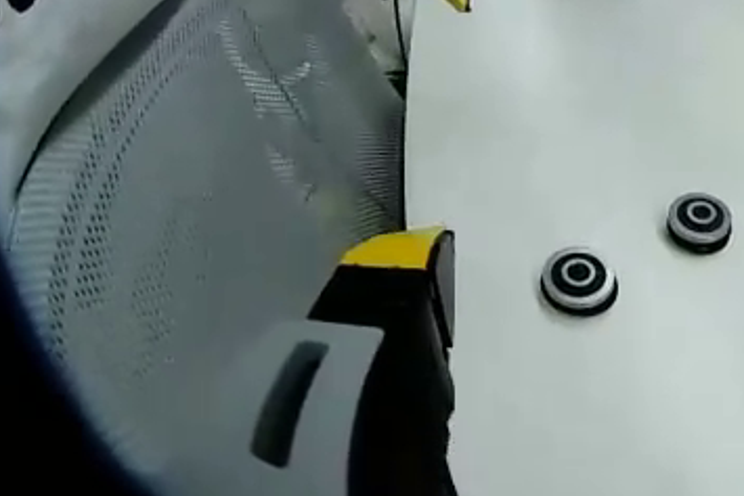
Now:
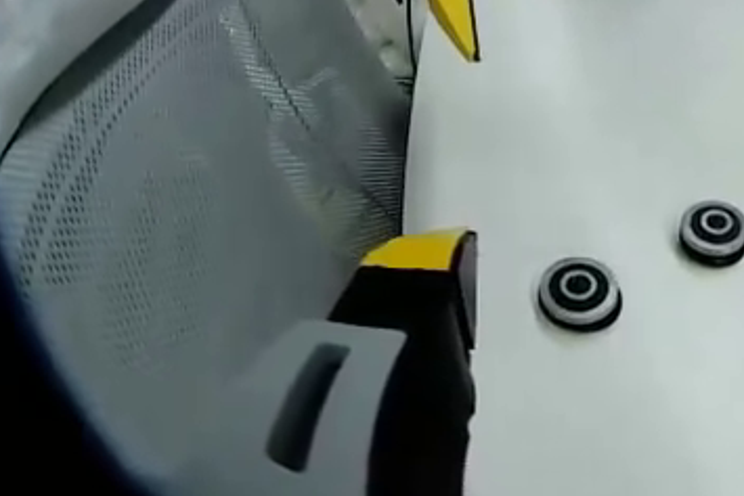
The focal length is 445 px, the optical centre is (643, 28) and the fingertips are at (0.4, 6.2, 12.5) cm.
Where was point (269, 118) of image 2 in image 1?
[272, 122]
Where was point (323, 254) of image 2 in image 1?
[329, 252]
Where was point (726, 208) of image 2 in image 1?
[710, 199]
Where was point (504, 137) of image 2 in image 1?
[494, 132]
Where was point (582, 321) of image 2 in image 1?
[582, 306]
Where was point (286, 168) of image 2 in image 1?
[279, 171]
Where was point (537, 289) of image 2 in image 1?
[540, 276]
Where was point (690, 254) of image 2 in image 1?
[678, 242]
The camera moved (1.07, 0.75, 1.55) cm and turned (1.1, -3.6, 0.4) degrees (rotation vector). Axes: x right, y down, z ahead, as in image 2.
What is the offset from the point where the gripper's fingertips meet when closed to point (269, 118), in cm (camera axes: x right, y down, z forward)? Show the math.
Match in image 1: (272, 122)
Lens distortion: too large to triangulate
Depth ~ 18.2 cm
Right of the camera ~ -21.4 cm
Down from the camera ~ 5.1 cm
From the fingertips = (right, down, depth) - fingertips = (-21.4, 5.1, 18.2) - (0.4, 6.2, 12.5) = (-21.8, -1.1, 5.7) cm
If I closed now, would that point be between the fingertips? no
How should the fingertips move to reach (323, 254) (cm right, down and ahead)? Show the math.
Match in image 1: (329, 252)
Lens distortion: too large to triangulate
Depth ~ 17.7 cm
Right of the camera ~ -18.0 cm
Down from the camera ~ 12.7 cm
From the fingertips = (right, down, depth) - fingertips = (-18.0, 12.7, 17.7) - (0.4, 6.2, 12.5) = (-18.4, 6.5, 5.2) cm
If I closed now, would that point be between the fingertips? no
